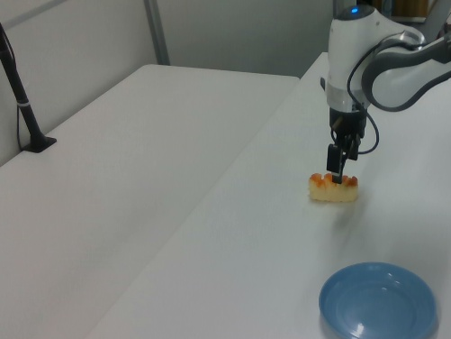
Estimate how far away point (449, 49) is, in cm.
85.0
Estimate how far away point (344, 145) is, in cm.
109.4
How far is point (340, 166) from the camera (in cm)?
111.2
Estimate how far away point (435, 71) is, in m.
0.871
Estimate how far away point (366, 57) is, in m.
0.973
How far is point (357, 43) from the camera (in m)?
0.952
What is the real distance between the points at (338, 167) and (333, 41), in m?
0.247
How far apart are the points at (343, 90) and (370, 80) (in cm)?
11.3
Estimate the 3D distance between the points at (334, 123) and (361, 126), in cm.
5.3
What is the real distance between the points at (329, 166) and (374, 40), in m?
0.262
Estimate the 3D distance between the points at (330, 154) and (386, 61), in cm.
25.1
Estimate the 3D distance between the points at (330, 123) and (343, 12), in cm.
22.0
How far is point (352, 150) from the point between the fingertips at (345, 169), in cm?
4.9
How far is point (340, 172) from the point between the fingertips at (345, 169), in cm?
5.8
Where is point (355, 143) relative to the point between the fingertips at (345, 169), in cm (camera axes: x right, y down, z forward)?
2.2, -5.7, 0.2
